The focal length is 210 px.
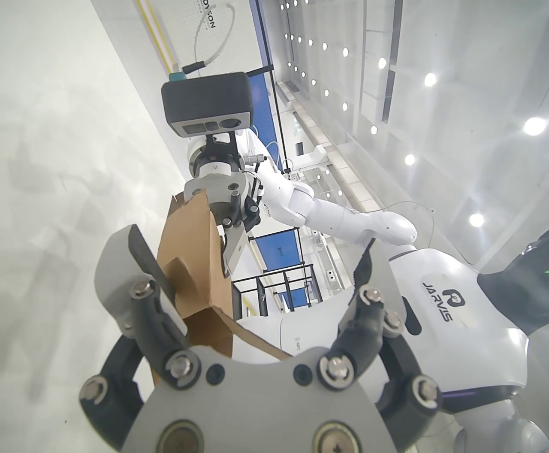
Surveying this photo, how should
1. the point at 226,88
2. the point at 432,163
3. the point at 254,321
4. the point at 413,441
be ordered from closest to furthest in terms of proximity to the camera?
the point at 413,441 → the point at 226,88 → the point at 254,321 → the point at 432,163

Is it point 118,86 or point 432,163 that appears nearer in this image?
point 118,86

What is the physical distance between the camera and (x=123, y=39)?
1569 millimetres

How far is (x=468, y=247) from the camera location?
11.436 feet

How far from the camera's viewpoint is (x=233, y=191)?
211mm

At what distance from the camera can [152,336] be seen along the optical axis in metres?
0.06

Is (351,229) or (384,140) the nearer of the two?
(351,229)

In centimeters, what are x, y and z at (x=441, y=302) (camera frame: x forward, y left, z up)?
(32.7, -29.9, -12.1)

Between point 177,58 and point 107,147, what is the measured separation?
281.5 centimetres

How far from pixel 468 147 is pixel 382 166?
1964 millimetres

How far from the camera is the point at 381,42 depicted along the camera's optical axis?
3658 mm

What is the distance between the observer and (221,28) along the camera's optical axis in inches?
82.78

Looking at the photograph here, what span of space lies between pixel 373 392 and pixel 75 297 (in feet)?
1.59

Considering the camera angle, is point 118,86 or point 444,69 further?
point 444,69

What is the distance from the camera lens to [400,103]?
3.79 meters

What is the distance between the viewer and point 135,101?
450mm

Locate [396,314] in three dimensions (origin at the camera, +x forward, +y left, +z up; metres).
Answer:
(0.078, -0.052, -0.033)

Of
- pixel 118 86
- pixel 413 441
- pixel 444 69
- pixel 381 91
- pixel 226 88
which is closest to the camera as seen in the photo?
pixel 413 441

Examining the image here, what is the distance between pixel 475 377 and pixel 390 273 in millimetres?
376

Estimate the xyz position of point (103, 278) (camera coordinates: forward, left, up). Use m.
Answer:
(0.076, 0.060, -0.018)

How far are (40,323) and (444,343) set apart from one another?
0.53 meters

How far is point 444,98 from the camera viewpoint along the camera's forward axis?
2.99 metres

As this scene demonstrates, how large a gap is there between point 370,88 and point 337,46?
1.45 metres
